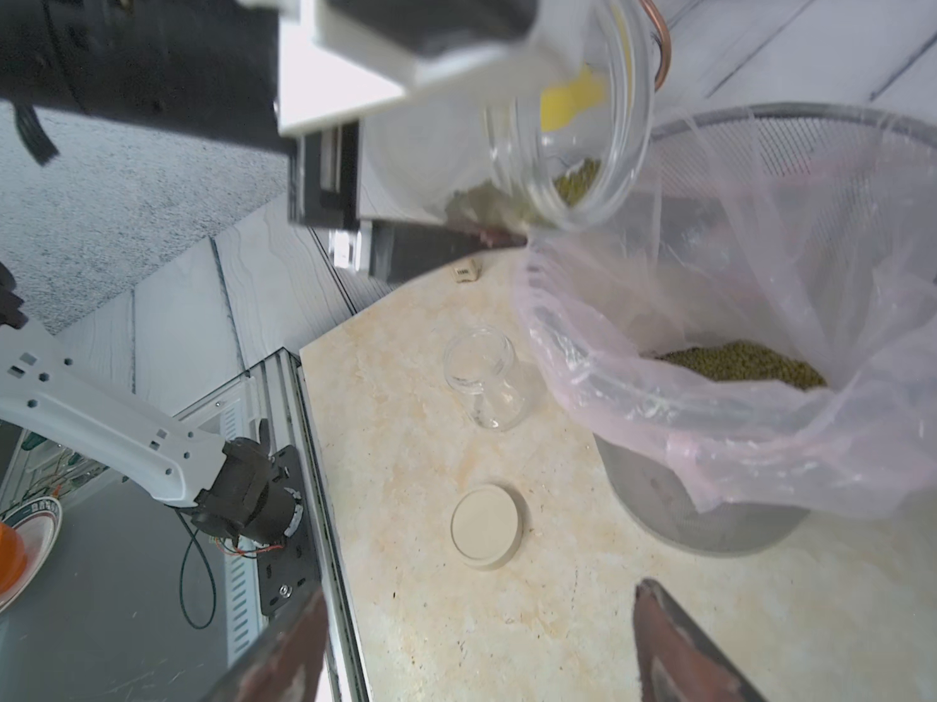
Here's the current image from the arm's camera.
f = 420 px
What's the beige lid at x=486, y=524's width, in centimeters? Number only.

7.6

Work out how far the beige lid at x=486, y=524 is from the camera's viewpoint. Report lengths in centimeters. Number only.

44.2

